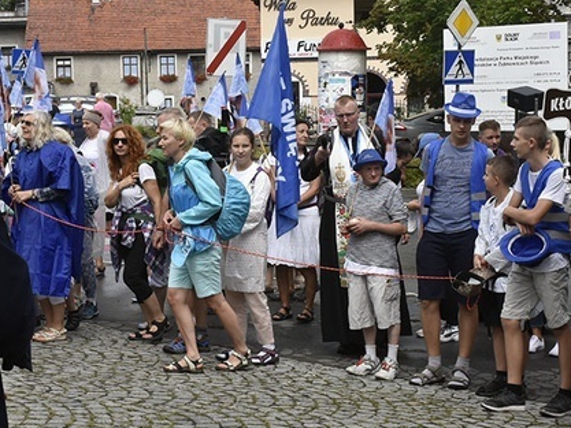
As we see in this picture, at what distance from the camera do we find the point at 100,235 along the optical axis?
15.6 metres

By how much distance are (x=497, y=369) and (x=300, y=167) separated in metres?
3.54

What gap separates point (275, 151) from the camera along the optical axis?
10.4 m

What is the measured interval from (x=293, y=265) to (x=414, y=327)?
1.27m

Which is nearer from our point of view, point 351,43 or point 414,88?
point 351,43

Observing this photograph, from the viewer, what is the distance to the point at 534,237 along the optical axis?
7.84 m

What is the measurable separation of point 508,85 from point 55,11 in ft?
193

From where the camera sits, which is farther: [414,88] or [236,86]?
[414,88]

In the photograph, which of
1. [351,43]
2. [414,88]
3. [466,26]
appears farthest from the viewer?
[414,88]

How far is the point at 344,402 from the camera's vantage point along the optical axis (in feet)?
26.4

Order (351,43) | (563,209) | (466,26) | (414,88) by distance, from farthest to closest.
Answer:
(414,88)
(351,43)
(466,26)
(563,209)

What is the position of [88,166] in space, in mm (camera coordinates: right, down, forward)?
(-1980, -481, 11675)

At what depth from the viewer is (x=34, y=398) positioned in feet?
25.8

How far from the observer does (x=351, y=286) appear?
30.1ft

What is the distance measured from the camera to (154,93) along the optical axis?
148 feet

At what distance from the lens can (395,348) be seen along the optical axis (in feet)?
29.5

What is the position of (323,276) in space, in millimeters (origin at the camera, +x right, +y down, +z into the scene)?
(324, 535, 10040)

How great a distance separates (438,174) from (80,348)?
3353 mm

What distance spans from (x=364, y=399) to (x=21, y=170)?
4.06 m

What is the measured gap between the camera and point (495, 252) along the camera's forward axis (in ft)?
27.0

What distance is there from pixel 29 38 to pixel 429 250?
67.3 meters

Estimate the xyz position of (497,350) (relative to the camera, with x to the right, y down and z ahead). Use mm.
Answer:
(1492, 965, 8427)

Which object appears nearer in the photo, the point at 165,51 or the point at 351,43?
the point at 351,43
